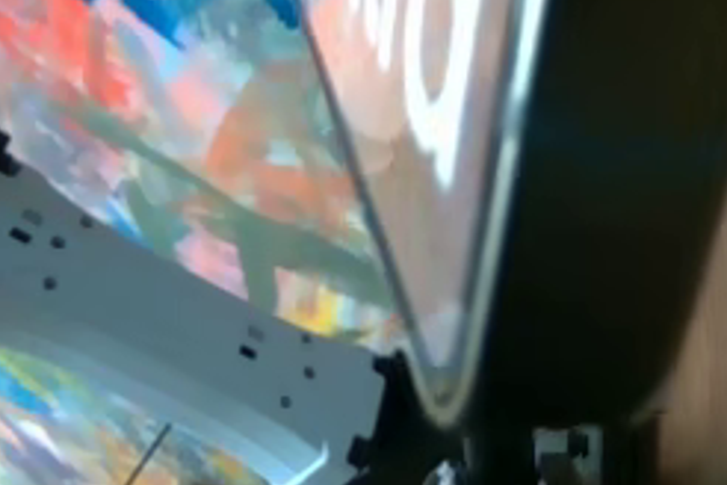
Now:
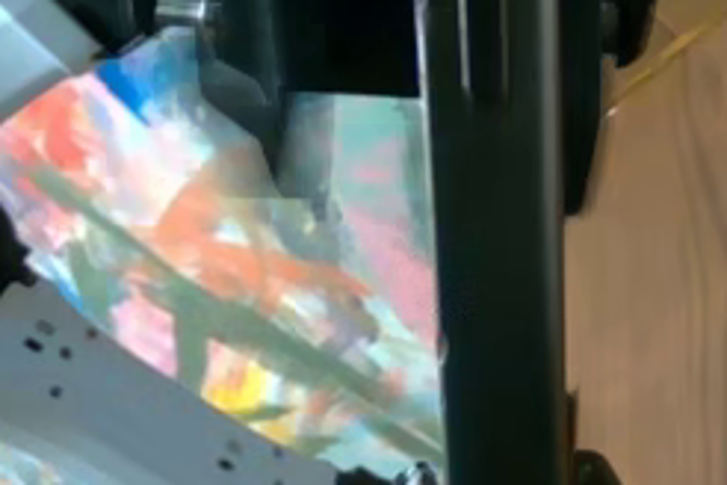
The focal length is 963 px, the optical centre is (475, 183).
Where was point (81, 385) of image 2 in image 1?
[77, 276]
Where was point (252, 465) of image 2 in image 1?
[277, 352]
